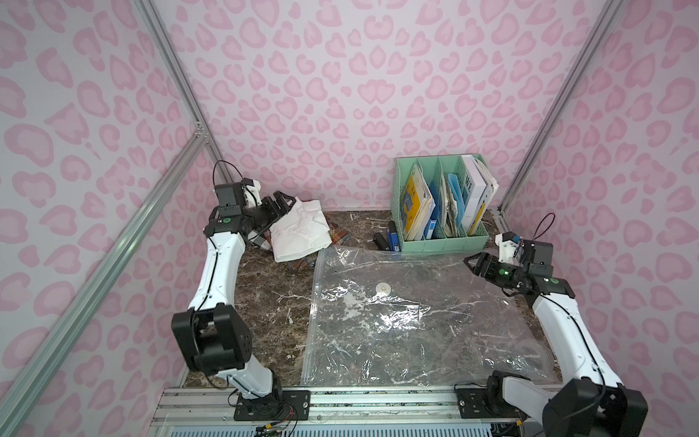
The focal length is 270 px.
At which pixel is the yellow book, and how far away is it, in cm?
(417, 203), 96.6 cm
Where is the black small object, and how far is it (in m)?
(379, 241), 1.095 m
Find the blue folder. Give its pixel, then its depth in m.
(435, 191), 1.057 m
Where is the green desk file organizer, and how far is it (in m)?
(435, 201), 0.903 m
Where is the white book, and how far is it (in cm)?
(480, 186), 94.6 cm
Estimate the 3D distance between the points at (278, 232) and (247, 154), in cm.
32.8
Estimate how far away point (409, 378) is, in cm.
79.6
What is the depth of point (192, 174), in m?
0.934
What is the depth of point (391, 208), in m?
1.222
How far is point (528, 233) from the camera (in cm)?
111.8
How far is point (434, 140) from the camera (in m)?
1.025
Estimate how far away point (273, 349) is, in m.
0.853
